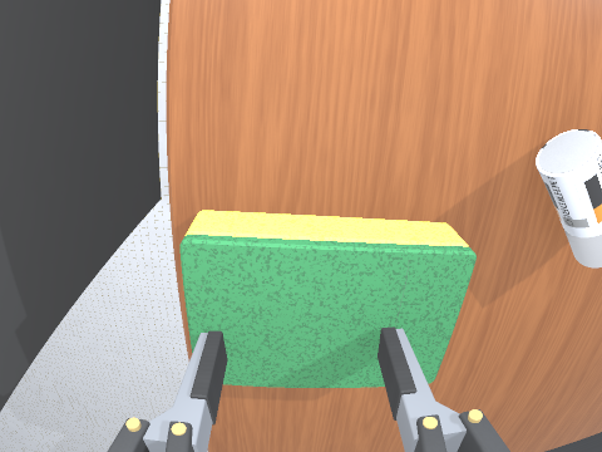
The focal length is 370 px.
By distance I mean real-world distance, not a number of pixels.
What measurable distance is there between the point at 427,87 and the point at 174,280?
3.058 ft

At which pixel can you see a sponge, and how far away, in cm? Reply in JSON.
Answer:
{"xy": [321, 294], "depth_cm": 13.6}

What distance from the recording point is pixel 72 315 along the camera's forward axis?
1.005 meters

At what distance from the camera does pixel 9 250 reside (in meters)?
0.317

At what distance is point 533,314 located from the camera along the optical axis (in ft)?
0.609

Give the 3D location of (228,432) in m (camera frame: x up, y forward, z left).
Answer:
(-0.134, 0.215, 0.048)

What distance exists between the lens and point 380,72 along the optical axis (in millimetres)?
133

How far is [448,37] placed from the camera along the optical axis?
127 millimetres

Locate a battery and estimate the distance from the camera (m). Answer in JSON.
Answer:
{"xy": [585, 196], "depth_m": 0.123}

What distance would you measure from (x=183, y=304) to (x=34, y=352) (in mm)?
340

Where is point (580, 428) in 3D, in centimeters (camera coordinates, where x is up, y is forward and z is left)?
(-20.0, 25.5, -27.2)

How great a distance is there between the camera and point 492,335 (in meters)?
0.190

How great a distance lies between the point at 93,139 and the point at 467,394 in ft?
1.868

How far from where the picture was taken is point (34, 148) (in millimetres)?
353

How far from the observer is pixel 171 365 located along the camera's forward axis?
1.087 meters

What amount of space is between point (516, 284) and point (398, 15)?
0.146m
